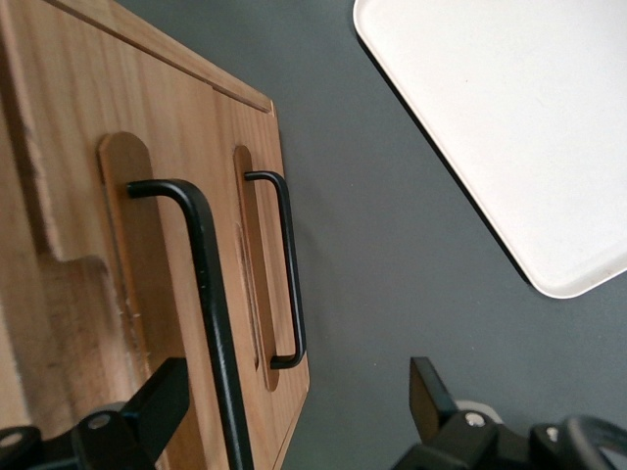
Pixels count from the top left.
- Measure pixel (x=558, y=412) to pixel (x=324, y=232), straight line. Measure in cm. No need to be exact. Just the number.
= 34
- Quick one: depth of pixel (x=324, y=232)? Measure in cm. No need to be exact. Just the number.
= 43
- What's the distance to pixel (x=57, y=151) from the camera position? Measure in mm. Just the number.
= 129
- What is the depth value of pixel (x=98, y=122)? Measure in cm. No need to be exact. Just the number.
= 15
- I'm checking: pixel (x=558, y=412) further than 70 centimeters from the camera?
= no
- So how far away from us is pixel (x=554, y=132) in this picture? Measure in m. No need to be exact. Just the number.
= 0.37
